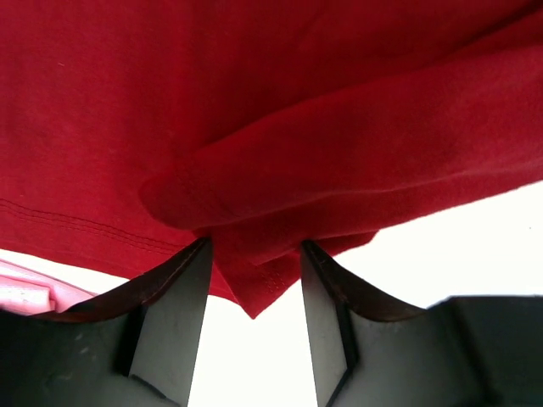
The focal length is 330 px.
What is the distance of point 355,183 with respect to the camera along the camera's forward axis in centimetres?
11.7

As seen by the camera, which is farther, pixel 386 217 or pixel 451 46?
pixel 386 217

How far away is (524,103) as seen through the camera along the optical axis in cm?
10.1

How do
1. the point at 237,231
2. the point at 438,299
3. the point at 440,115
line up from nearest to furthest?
1. the point at 440,115
2. the point at 237,231
3. the point at 438,299

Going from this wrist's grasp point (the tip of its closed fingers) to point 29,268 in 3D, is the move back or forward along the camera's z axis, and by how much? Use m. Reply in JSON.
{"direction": "forward", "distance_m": 0.037}

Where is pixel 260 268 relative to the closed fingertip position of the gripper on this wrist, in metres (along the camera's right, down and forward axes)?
(0.002, 0.012, 0.011)

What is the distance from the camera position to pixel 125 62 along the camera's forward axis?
0.374 ft

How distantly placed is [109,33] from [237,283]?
0.388 ft

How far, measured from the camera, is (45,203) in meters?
0.153

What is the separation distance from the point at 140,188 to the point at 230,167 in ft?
0.158

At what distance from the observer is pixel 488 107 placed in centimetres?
10.2

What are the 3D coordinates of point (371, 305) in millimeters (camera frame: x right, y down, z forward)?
(24, 22, 76)

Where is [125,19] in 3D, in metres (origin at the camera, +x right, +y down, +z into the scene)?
(-0.046, -0.061, 0.106)

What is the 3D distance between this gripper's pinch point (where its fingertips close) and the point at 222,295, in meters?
0.055

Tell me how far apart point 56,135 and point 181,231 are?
0.065 m

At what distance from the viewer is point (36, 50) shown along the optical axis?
0.113 m

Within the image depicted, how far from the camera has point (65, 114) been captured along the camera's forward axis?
0.127 meters

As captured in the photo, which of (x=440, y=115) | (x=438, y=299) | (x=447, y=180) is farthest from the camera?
(x=438, y=299)

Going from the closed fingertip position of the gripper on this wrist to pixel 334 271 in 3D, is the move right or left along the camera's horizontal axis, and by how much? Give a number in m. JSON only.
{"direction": "right", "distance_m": 0.026}

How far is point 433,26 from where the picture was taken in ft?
0.338

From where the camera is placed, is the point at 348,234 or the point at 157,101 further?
the point at 348,234

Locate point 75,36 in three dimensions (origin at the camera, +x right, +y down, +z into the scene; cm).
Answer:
(-6.5, -5.8, 11.0)

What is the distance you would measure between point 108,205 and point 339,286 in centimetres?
11.4

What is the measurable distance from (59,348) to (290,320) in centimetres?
16.9

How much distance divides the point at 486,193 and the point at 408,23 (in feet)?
0.240

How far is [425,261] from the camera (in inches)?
6.52

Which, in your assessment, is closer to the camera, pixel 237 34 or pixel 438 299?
pixel 237 34
